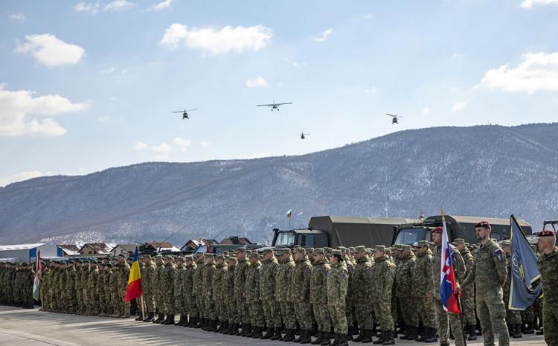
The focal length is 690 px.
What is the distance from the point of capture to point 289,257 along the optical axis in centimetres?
1378

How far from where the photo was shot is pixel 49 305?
81.0ft

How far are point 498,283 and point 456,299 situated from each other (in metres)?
0.68

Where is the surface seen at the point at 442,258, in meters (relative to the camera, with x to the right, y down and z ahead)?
(2.37, 1.24, 10.04)

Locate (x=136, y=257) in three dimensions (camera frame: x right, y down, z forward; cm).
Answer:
(-383, 228, 1862)

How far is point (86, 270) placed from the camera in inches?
880

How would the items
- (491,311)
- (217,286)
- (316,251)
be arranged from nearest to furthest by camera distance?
(491,311) < (316,251) < (217,286)

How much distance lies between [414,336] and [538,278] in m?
3.84

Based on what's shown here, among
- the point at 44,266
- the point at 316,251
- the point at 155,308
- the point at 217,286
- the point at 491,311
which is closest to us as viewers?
the point at 491,311

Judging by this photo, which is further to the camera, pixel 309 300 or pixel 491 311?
pixel 309 300

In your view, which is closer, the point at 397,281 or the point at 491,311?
the point at 491,311

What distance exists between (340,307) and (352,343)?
1.04 metres

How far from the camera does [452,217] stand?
67.3 feet

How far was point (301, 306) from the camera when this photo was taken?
13.1 meters

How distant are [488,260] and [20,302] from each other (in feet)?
74.5

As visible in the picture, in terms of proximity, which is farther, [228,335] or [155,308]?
[155,308]

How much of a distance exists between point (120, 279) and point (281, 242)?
6407mm

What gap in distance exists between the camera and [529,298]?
378 inches

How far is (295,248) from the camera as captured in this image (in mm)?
13820

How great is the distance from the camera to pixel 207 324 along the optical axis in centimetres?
1591

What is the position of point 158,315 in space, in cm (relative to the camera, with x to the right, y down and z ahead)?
(-318, 378, 1831)

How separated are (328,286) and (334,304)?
0.33 meters

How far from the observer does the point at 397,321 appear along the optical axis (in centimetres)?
1366
